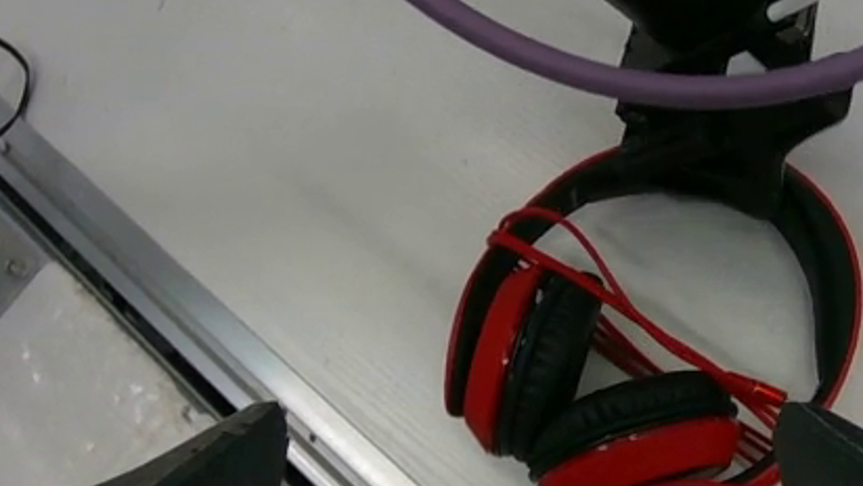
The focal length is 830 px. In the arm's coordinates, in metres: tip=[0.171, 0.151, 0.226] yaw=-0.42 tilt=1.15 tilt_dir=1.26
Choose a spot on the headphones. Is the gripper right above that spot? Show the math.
Headphones: at (633, 396)
Where the gripper would land: (642, 466)
Error right in the picture ~ -0.002 m
Error up in the picture ~ 0.025 m
Picture right, in the arm's axes = (cos(yaw), sin(yaw)) = (cos(-0.42), sin(-0.42)) = (0.913, -0.408)
Picture up, in the arm's axes = (-sin(yaw), cos(yaw)) = (0.408, 0.913)
Move = error right * picture right + error up * picture up = -0.002 * (0.913, -0.408) + 0.025 * (0.408, 0.913) = (0.008, 0.024) m
New position = tip + move = (0.171, 0.151) + (0.008, 0.024) = (0.179, 0.175) m
Length of the move = sqrt(0.008**2 + 0.024**2) = 0.025 m
Lined up (within 0.02 m)? 0.025 >= 0.02, so no
